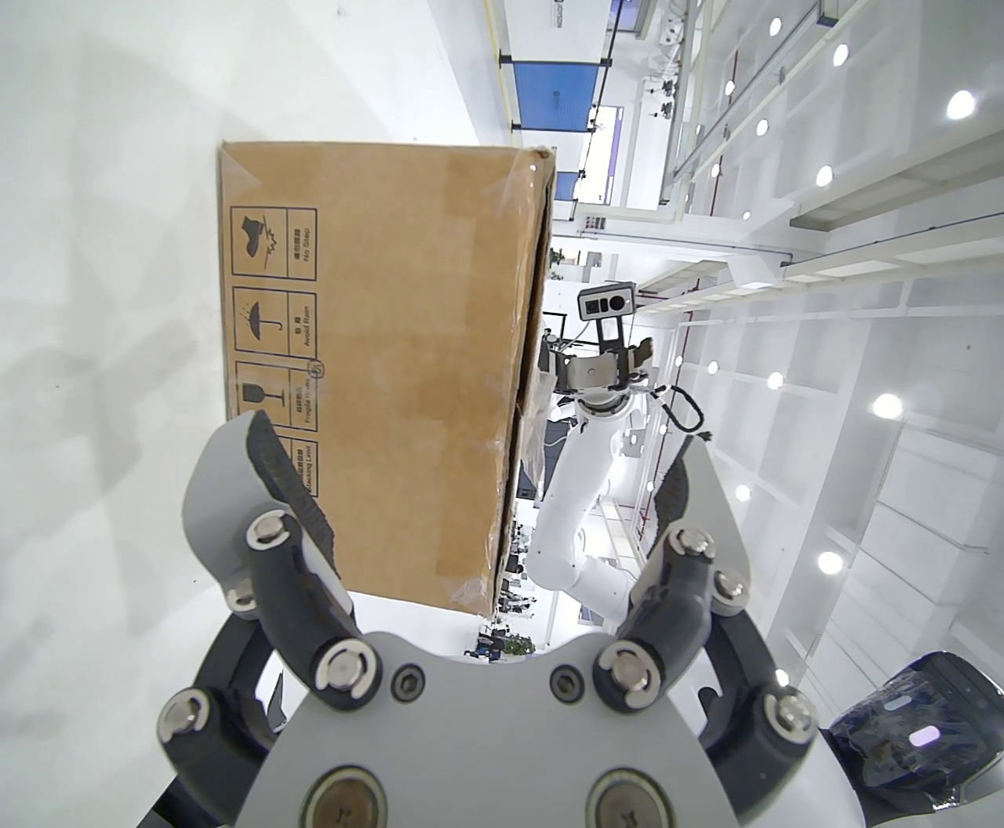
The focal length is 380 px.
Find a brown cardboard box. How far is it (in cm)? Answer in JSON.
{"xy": [381, 277], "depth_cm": 17.5}
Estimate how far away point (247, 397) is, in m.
0.201
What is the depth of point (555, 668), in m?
0.061
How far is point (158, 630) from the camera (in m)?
0.175
